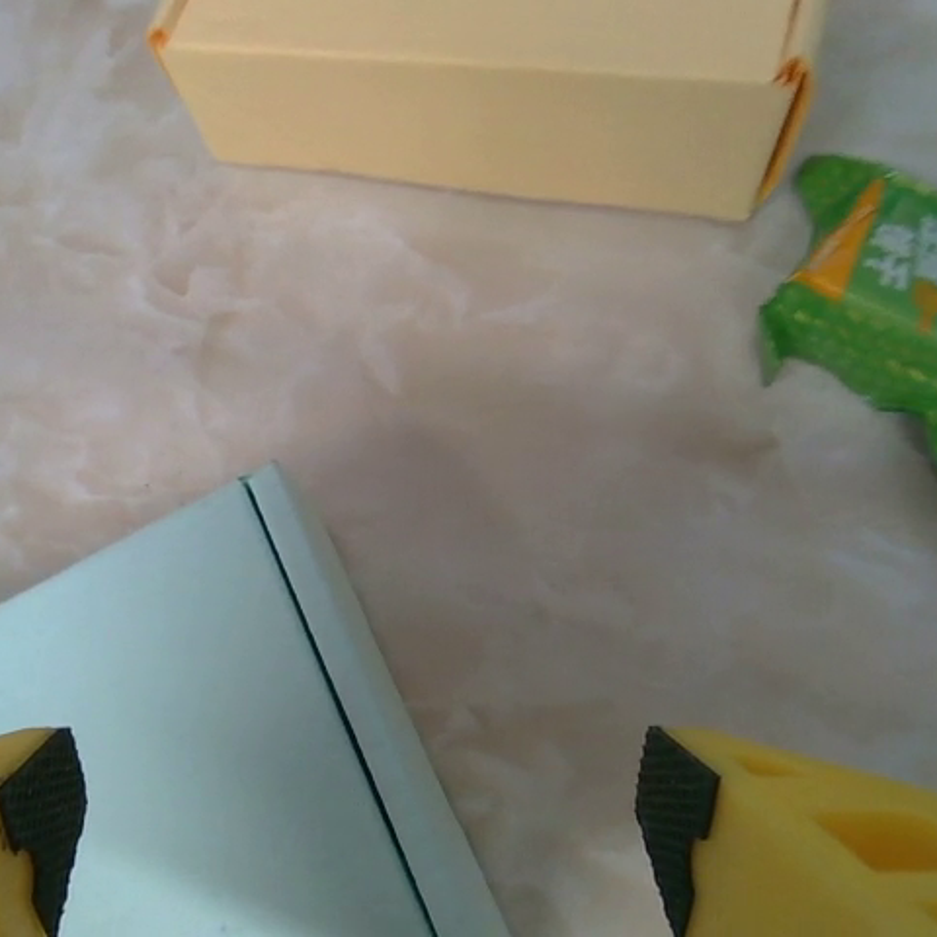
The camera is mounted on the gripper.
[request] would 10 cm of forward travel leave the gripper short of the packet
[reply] No.
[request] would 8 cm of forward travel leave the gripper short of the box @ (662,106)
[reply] Yes.
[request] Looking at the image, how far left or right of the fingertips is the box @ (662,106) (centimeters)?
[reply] 6.3 cm to the right.
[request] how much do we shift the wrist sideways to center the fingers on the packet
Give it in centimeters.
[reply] 10.2 cm to the right.
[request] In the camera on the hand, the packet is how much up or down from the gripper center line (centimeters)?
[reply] 3.7 cm up.
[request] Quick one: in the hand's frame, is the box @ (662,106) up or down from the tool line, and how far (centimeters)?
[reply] 7.3 cm up.
